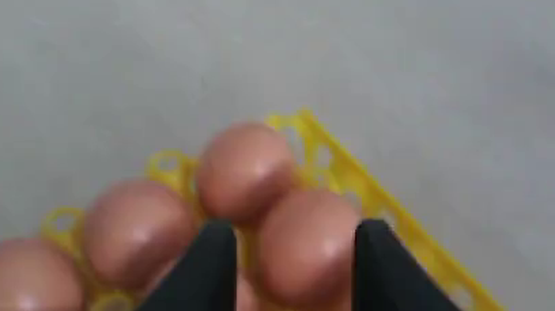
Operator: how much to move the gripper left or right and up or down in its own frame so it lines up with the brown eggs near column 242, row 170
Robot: 23 mm to the left and 55 mm down
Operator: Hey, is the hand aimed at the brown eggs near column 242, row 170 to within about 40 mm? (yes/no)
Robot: no
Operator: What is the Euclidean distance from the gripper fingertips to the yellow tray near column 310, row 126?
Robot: 248 mm
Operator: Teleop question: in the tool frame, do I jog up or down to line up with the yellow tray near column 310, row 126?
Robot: down
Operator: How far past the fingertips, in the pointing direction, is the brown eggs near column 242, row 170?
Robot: 142 mm
